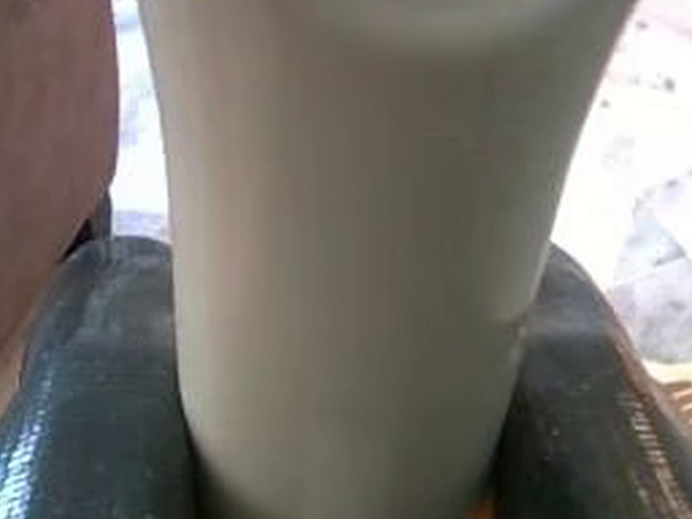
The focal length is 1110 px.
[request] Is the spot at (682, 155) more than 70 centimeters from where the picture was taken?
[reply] yep
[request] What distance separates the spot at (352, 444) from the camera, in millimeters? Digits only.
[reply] 63
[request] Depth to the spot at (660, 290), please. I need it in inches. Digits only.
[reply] 48.9
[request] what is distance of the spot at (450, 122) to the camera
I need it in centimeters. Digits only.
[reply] 7.9
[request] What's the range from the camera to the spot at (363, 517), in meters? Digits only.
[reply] 0.066
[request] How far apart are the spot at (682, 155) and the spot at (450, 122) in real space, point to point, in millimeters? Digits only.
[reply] 1419
